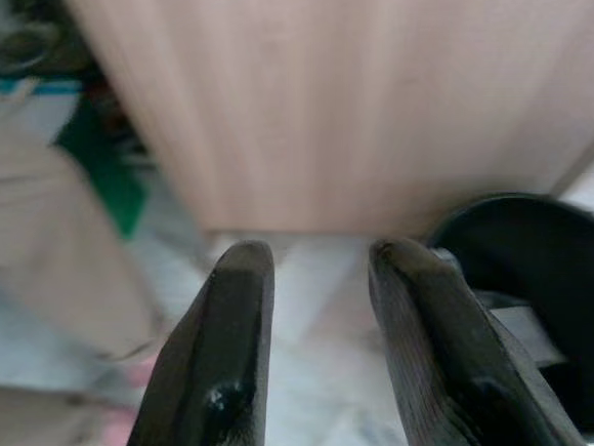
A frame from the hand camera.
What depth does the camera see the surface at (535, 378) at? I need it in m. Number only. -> 0.064
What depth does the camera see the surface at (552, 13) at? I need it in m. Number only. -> 0.389
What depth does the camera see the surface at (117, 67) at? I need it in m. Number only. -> 0.471
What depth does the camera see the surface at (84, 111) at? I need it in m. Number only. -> 0.809
